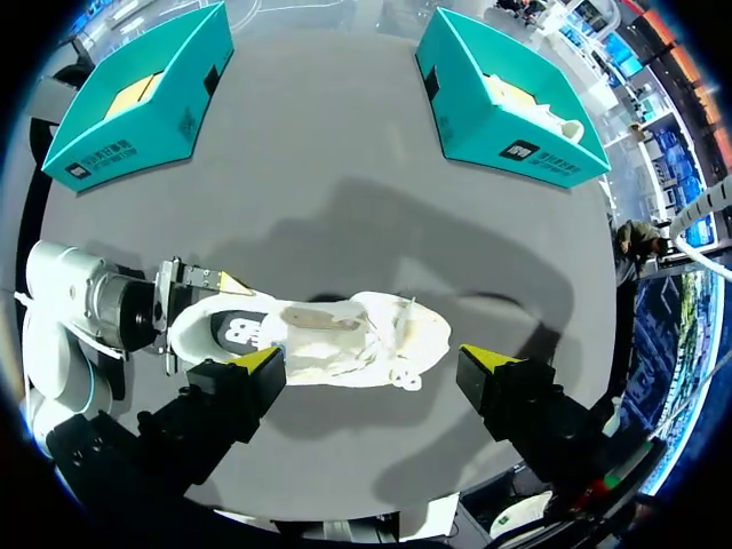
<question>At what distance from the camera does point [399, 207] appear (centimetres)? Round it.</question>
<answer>Looks like 32 centimetres.</answer>
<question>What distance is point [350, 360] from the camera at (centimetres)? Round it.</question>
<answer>20 centimetres or so.</answer>
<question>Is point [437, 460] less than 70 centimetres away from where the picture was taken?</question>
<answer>yes</answer>
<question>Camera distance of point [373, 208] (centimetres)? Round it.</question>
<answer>I'd say 31 centimetres.</answer>
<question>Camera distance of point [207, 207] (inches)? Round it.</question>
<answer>The camera is 11 inches from point [207, 207].</answer>
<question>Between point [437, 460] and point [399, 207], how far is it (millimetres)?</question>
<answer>That's roughly 398 millimetres.</answer>
